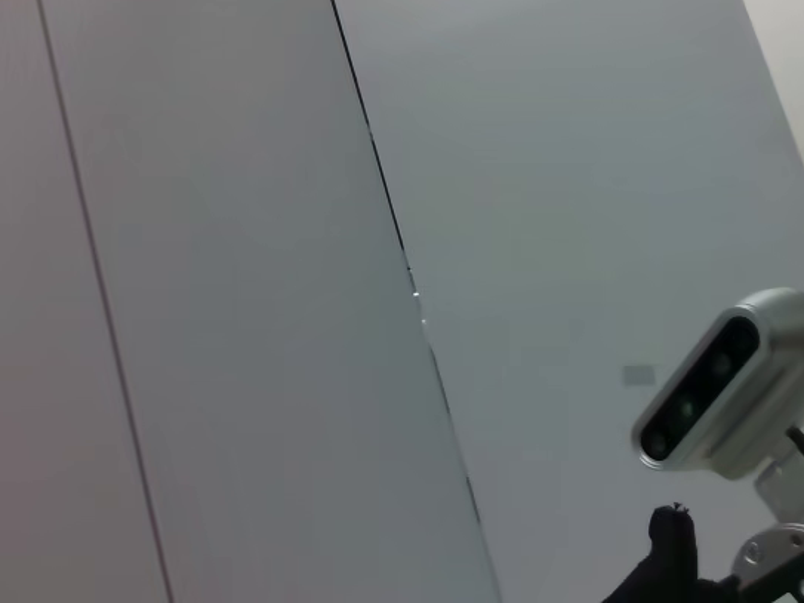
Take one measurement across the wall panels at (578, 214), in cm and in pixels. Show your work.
Real size ≈ 40.6 cm
Edge pixels: (412, 262), (796, 152)
Size in the image = √((796 - 412)² + (262 - 152)²) = 399 px
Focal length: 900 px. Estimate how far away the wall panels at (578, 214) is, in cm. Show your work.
Depth = focal length · real size / size in the image = 900 · 40.6 / 399 = 91.6 cm
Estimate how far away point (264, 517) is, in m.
0.647
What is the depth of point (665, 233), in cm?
89.4
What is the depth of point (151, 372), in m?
0.592
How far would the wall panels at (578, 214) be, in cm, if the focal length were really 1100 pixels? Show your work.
Depth = focal length · real size / size in the image = 1100 · 40.6 / 399 = 111.9 cm
